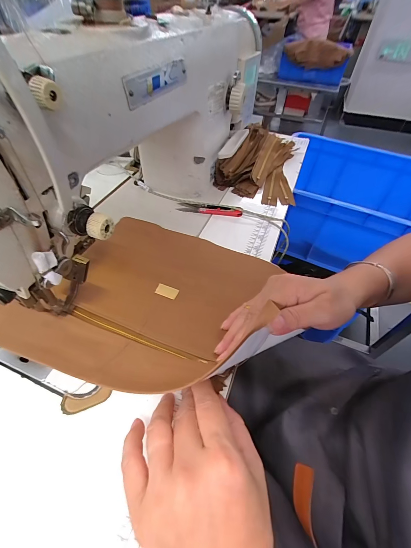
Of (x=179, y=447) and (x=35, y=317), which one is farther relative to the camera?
(x=35, y=317)

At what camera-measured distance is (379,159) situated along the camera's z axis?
0.73m

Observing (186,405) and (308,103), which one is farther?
(308,103)

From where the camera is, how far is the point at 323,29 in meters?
1.93

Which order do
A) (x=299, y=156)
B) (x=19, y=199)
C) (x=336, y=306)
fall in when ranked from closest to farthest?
1. (x=19, y=199)
2. (x=336, y=306)
3. (x=299, y=156)

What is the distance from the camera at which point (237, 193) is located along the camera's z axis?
1.494ft

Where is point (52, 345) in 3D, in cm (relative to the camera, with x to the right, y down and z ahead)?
(-15.1, 7.0, 25.1)

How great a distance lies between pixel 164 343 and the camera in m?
0.27

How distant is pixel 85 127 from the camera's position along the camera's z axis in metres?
0.19

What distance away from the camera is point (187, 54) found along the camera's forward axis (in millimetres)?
274

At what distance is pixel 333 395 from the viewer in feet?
1.16

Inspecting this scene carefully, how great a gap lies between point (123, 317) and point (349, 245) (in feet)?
1.82

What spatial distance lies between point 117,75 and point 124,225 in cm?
21.2

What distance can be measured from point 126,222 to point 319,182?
0.66 meters

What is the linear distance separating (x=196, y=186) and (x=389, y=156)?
2.058 feet

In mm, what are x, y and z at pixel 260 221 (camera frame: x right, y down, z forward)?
(88, -83, 407)

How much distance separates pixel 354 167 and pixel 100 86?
79.9 centimetres

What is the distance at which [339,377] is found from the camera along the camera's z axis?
15.15 inches

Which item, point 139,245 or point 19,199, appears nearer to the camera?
point 19,199

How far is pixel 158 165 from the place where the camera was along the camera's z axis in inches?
15.92

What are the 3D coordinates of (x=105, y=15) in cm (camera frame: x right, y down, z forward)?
(-8.4, -21.6, 21.4)

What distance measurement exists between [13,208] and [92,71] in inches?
4.53

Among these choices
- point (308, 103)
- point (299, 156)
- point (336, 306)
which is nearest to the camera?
point (336, 306)
